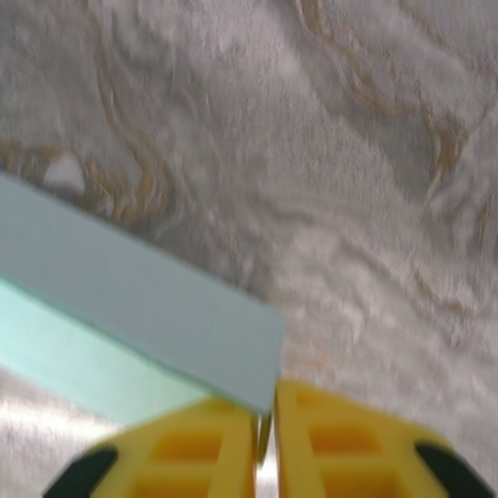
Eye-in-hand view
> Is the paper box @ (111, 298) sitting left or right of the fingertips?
left
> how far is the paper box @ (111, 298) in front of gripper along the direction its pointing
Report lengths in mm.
19 millimetres
